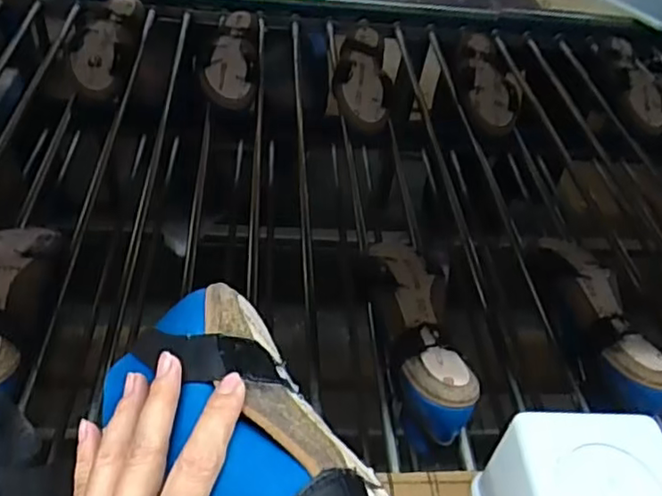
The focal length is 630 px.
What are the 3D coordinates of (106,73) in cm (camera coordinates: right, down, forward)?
(-32.8, -25.5, 91.5)

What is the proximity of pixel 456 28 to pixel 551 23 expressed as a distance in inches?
7.88

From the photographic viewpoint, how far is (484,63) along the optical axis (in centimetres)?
100.0

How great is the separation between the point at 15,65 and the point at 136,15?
295 millimetres

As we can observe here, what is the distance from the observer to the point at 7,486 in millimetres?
348

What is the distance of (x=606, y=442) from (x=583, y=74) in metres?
0.931

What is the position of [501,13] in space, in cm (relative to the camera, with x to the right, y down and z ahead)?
(33.6, -46.0, 123.1)

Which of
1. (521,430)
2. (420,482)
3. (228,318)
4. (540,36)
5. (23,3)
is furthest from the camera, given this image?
(540,36)

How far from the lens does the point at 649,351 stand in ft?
1.875

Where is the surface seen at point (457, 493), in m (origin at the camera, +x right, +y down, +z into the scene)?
(0.093, 0.180, 0.460)

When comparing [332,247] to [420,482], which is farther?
[332,247]

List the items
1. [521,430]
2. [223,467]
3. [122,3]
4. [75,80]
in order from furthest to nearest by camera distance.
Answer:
1. [122,3]
2. [75,80]
3. [521,430]
4. [223,467]

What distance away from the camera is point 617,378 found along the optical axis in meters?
0.578

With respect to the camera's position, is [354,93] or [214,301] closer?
[214,301]

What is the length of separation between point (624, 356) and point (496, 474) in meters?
0.219

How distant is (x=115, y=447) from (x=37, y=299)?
34.9cm

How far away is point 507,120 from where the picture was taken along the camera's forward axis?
0.931 meters

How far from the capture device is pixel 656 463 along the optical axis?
0.379 meters

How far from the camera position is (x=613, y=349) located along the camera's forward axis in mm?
576

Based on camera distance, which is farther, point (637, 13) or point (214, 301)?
point (637, 13)

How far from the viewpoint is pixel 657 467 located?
0.377 metres

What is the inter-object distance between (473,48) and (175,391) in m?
0.911

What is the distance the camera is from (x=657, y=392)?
0.553 meters
